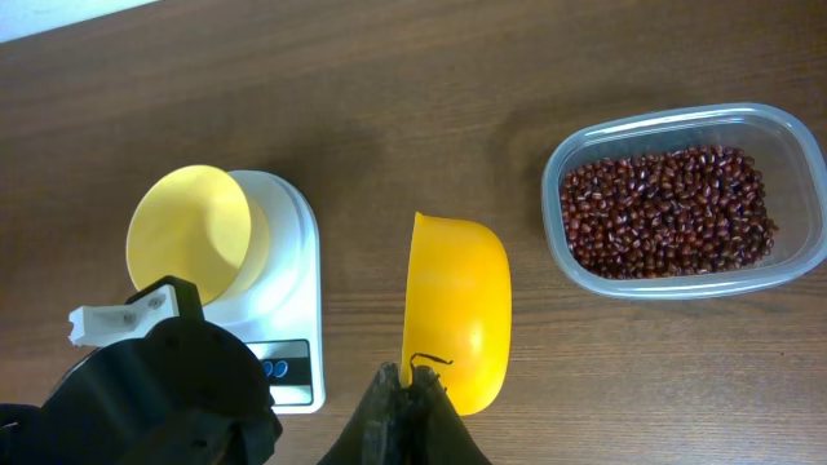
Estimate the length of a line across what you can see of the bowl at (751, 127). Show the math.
Physical size: about 12.2 cm
Edge pixels: (675, 110), (696, 298)
Size in pixels = sqrt((696 - 675)^2 + (298 - 110)^2) = 189 px
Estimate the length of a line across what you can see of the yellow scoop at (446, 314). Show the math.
Physical size: about 2.9 cm
Edge pixels: (406, 311), (509, 319)
Size in pixels = sqrt((509 - 406)^2 + (319 - 311)^2) = 103 px
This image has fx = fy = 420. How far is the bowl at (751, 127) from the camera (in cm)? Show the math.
Distance = focal length * physical size / size in pixels = 420 * 12.2 / 189 = 27.1 cm
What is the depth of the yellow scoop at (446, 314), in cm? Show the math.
Distance = focal length * physical size / size in pixels = 420 * 2.9 / 103 = 11.8 cm
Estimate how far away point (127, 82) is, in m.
0.507
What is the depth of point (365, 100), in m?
0.421
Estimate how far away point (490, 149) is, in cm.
37.9
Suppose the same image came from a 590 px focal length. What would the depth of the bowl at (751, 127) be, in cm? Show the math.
Distance = focal length * physical size / size in pixels = 590 * 12.2 / 189 = 38.1 cm
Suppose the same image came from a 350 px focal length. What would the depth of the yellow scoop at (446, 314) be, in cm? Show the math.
Distance = focal length * physical size / size in pixels = 350 * 2.9 / 103 = 9.9 cm
